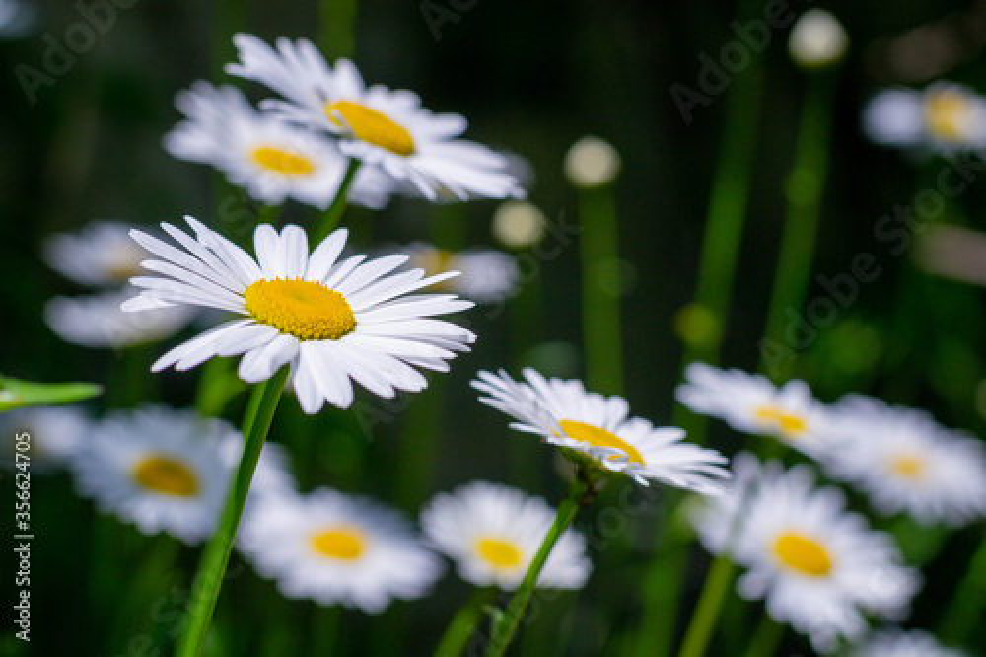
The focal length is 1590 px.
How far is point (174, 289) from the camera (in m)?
0.223
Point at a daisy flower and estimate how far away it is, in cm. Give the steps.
Pixel: (304, 312)
Edge pixels: (139, 277), (466, 348)
Size in the image = √((466 − 139)² + (348 − 277)²) = 335 px
Real size ≈ 4.9 cm
Depth = focal length × real size ÷ size in the image = 1590 × 4.9 ÷ 335 = 23.3 cm
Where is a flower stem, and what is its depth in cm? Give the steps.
Pixel: (229, 517)
Edge pixels: (184, 656), (282, 367)
Size in the image = √((282 − 184)² + (656 − 367)²) = 305 px
Real size ≈ 4.2 cm
Depth = focal length × real size ÷ size in the image = 1590 × 4.2 ÷ 305 = 21.9 cm
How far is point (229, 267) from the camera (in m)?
0.239
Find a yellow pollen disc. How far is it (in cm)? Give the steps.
Pixel: (300, 308)
Edge pixels: (243, 292), (355, 322)
Size in the image = √((355 − 243)² + (322 − 292)²) = 116 px
Real size ≈ 1.7 cm
Depth = focal length × real size ÷ size in the image = 1590 × 1.7 ÷ 116 = 23.3 cm
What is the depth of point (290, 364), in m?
0.224
